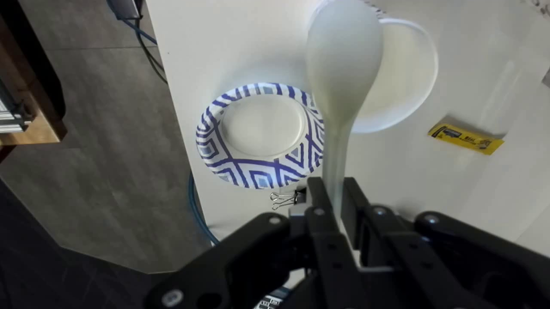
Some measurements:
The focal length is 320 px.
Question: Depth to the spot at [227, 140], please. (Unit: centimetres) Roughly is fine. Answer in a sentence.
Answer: The distance from the camera to the spot at [227, 140] comes out to 40 cm.

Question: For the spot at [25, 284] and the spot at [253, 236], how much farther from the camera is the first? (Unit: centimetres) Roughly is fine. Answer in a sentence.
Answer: The depth gap between the spot at [253, 236] and the farther spot at [25, 284] is 227 cm.

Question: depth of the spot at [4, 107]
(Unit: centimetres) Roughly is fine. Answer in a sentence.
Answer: From where the picture was taken, the spot at [4, 107] is about 44 cm away.

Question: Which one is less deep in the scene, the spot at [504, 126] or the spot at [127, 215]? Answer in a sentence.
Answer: The nearer to the camera, of the spot at [504, 126] and the spot at [127, 215], is the spot at [504, 126].

